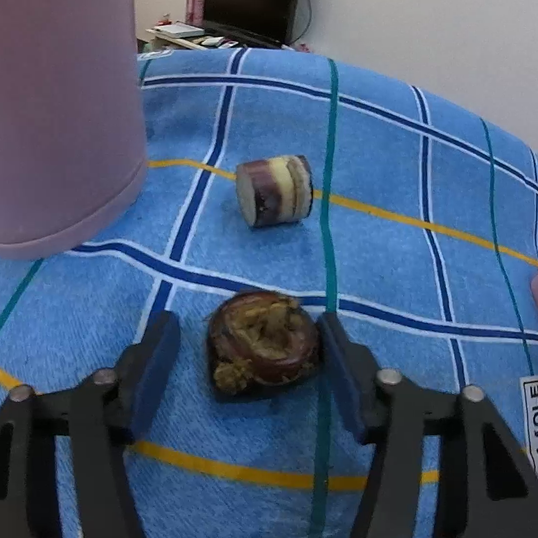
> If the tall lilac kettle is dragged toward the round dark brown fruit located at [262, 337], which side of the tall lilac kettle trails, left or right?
left
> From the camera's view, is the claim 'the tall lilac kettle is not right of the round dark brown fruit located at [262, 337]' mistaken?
no
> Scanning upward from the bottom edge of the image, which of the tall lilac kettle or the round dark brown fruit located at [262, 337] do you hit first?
the round dark brown fruit
